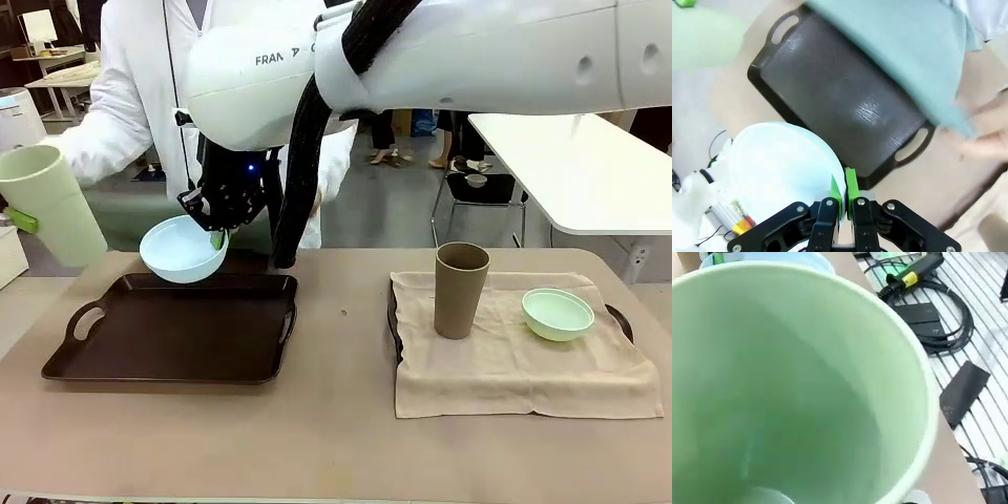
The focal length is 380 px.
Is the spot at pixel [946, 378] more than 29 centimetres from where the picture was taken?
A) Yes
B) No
A) Yes
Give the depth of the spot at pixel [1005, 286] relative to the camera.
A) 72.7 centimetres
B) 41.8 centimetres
A) 72.7 centimetres
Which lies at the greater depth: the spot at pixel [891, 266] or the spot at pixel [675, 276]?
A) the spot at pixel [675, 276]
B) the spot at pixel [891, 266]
B) the spot at pixel [891, 266]
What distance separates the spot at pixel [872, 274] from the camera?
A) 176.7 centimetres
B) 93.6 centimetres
B) 93.6 centimetres
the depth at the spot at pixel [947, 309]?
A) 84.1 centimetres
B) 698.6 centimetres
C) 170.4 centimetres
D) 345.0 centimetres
A) 84.1 centimetres
